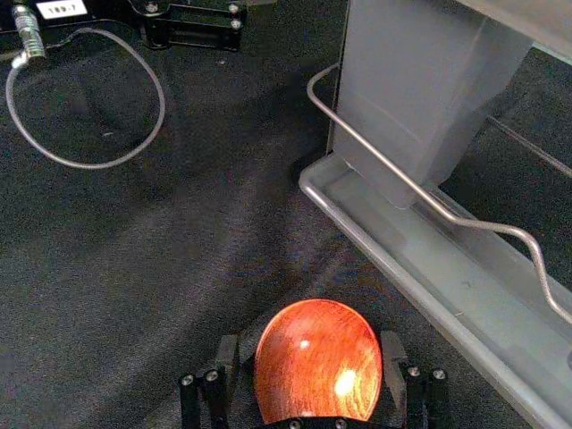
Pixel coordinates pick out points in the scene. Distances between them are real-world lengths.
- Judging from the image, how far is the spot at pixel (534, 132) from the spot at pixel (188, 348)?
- 30.2 centimetres
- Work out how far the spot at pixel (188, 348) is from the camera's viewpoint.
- 19.8 centimetres
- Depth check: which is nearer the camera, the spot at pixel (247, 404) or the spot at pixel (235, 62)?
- the spot at pixel (247, 404)
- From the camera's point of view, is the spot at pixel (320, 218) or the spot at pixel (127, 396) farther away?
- the spot at pixel (320, 218)
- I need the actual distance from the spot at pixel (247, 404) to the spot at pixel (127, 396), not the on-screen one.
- 6.5 centimetres
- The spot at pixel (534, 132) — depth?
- 27.9 centimetres
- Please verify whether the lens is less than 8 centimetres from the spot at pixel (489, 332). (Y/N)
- N
